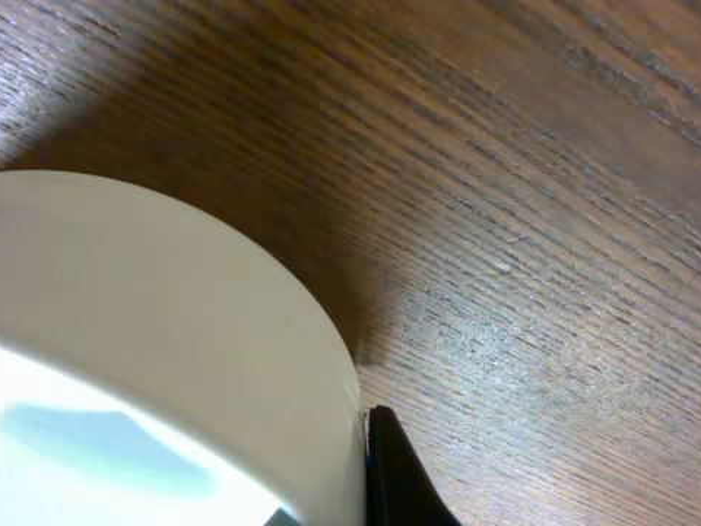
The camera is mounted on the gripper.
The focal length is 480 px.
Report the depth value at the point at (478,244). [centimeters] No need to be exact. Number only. 8
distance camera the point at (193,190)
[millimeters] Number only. 83
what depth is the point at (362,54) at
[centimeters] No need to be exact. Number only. 7
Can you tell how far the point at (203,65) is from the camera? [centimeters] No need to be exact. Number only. 7
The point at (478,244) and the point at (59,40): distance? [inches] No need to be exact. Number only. 3
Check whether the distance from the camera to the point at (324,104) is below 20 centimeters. yes
